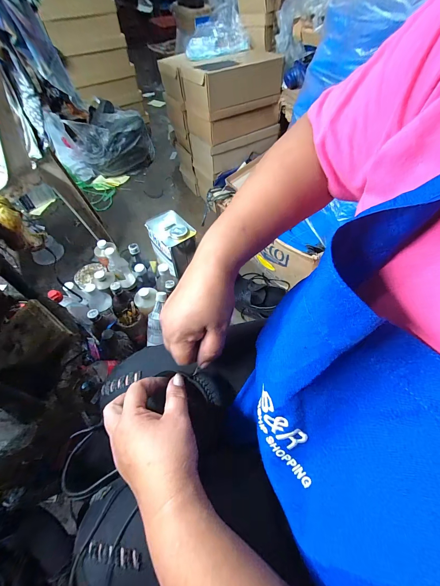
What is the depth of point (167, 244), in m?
0.788
